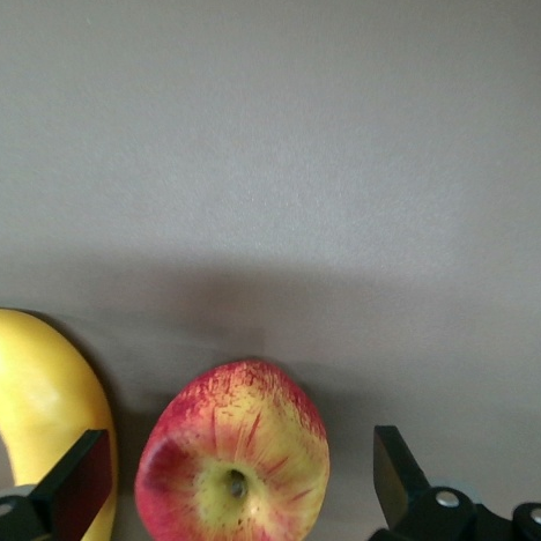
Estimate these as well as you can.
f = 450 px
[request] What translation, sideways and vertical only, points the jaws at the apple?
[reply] left by 0.1 in, down by 0.2 in
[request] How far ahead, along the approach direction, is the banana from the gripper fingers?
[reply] ~0.4 in
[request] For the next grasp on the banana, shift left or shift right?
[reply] left
